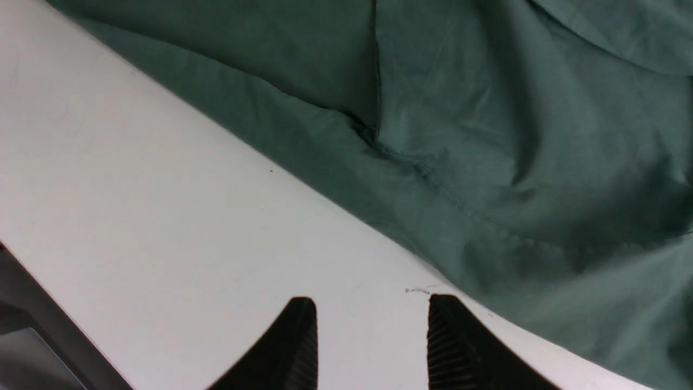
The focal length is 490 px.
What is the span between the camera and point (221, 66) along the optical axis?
354 millimetres

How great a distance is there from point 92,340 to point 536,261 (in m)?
0.311

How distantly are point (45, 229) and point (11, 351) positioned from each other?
87mm

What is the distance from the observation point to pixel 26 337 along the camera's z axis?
1.115 feet

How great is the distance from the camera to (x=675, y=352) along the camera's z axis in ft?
1.106

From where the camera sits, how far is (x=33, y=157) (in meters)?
0.349

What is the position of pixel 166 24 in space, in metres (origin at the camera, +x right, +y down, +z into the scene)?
(-0.138, -0.130, 0.357)

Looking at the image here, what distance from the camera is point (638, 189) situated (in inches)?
13.57

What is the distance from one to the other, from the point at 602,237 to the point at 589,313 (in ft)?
0.174

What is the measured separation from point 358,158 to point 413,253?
3.04 inches

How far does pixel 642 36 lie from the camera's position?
0.355 meters

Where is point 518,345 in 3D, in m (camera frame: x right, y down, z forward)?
(0.112, 0.098, 0.340)

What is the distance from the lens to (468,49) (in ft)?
1.161

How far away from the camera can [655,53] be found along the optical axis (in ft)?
1.163

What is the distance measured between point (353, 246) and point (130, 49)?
21.3 centimetres

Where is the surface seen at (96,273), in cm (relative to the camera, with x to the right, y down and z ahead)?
(-18.1, 4.8, 34.3)

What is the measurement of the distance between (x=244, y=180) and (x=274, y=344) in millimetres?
269

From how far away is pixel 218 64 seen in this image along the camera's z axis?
1.161ft
